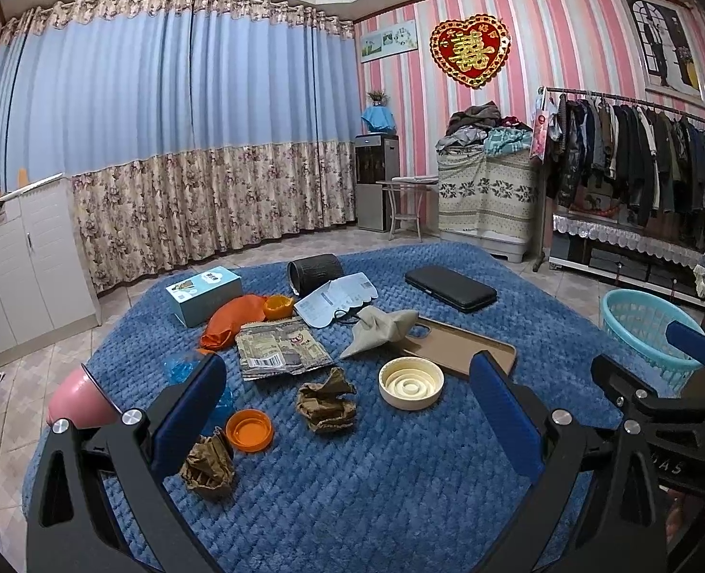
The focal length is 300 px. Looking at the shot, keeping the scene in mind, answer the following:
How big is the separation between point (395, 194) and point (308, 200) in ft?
2.894

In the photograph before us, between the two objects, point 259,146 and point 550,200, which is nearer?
point 550,200

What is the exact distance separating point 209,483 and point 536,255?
8.271 ft

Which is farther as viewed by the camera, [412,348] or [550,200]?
[550,200]

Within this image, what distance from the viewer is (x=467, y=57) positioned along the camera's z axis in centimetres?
197.5

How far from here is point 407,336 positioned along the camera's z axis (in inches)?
13.96

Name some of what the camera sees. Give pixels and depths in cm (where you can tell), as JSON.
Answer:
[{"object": "teal box", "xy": [201, 293], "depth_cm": 38.9}, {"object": "foil wrapper", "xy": [282, 348], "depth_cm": 31.8}, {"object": "crushed blue bottle", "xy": [179, 368], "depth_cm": 22.7}, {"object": "black cylinder", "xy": [315, 271], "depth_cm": 44.7}, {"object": "orange cap", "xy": [248, 430], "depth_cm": 22.5}, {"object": "pink cup", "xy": [80, 399]}]

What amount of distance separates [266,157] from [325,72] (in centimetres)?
119.4

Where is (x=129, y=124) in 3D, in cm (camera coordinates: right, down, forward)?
(-167.9, -119.6, 150.0)

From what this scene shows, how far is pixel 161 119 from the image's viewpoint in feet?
5.477

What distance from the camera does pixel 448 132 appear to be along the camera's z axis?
2.029 m

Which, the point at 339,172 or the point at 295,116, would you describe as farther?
the point at 339,172

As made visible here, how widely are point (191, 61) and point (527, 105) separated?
2.855 meters

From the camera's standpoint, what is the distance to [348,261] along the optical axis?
0.580m

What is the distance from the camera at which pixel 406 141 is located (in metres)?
2.806

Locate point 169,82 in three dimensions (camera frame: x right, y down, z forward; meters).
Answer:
(-1.446, -1.597, 1.580)

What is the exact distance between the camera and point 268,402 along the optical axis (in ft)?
0.851

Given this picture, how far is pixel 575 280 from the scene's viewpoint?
1.627 m
